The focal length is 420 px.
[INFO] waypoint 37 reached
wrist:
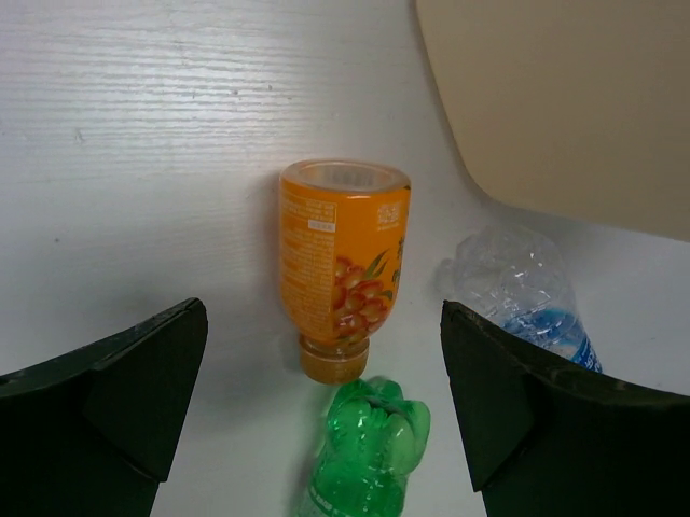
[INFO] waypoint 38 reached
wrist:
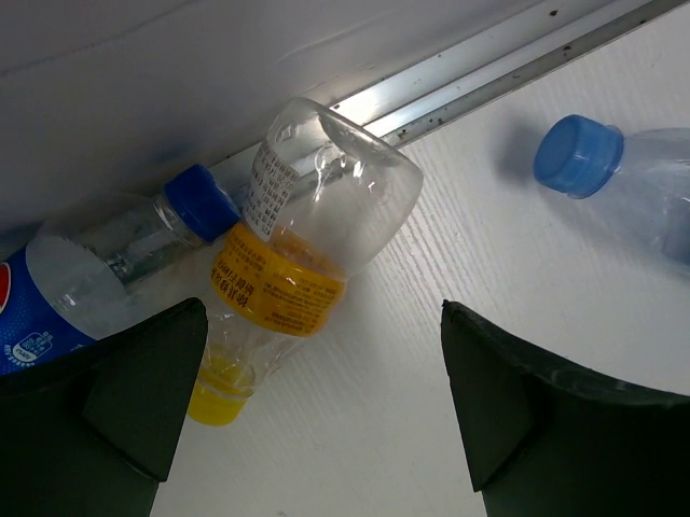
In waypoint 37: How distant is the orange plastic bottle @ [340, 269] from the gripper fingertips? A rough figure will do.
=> 4 centimetres
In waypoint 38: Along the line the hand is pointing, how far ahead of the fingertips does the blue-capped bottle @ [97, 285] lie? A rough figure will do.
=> 2 centimetres
